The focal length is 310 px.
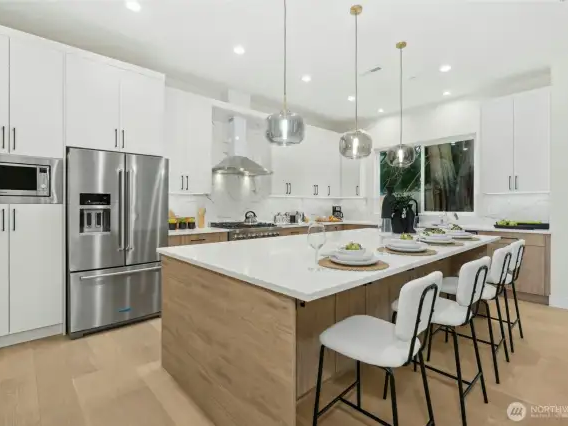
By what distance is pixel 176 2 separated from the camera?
2.62 meters

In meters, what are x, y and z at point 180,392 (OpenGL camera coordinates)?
(-0.66, -1.14, -1.97)

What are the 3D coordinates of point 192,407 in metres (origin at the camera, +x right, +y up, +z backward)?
(-0.54, -1.14, -1.82)

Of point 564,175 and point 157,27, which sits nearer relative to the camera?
point 157,27

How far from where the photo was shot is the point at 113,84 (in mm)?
3029

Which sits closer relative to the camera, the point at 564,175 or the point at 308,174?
the point at 564,175

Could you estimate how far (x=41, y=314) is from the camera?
2677 mm

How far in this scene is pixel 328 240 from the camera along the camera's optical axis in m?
2.65

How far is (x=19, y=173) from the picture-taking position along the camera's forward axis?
2572mm

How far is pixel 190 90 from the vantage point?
444cm

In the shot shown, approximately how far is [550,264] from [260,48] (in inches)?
167

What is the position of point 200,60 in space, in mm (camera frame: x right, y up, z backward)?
(-987, 1802, -3666)

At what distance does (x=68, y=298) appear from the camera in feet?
9.09

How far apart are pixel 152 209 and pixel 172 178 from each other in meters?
0.72

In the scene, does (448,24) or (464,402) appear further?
(448,24)

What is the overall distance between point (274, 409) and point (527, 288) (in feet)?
13.4

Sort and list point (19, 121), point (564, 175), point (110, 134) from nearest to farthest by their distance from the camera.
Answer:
point (19, 121) → point (110, 134) → point (564, 175)

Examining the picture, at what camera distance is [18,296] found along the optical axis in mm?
2572

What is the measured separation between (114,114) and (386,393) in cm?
328

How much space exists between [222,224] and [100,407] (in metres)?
2.78

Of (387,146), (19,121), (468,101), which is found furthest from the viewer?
(387,146)

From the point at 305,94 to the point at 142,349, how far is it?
402cm

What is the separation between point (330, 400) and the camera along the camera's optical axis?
1.90 metres
